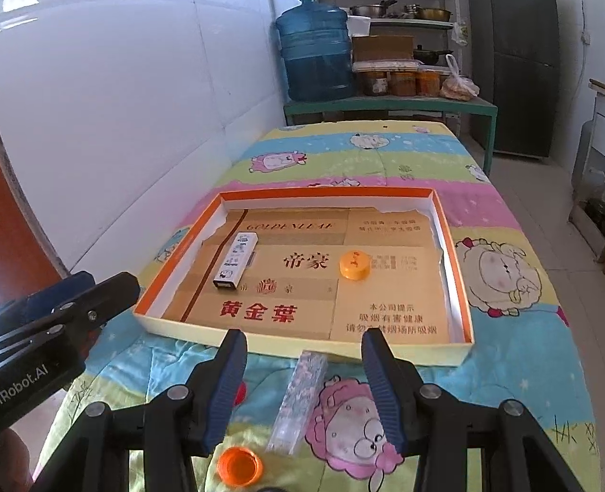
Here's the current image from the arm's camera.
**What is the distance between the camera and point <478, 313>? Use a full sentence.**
Seen from the camera, point <478, 313> lies at a depth of 22.9 centimetres.

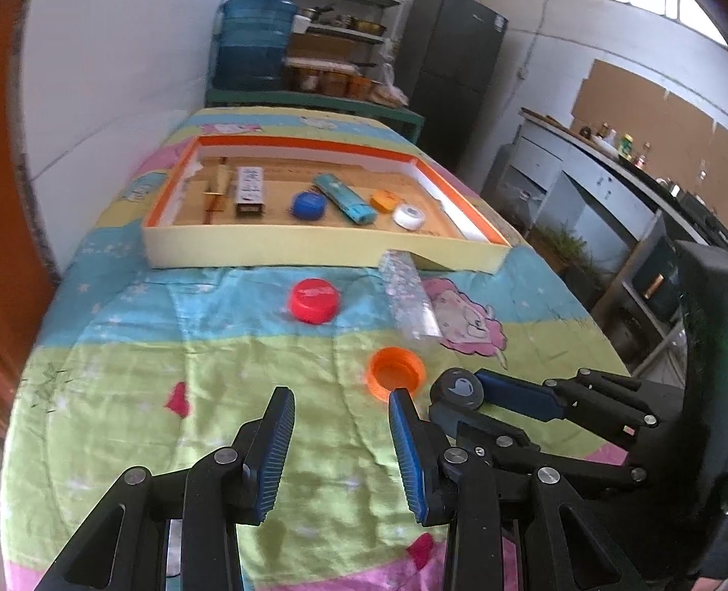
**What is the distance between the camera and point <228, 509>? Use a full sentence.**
Seen from the camera, point <228, 509> lies at a depth of 5.6 centimetres.

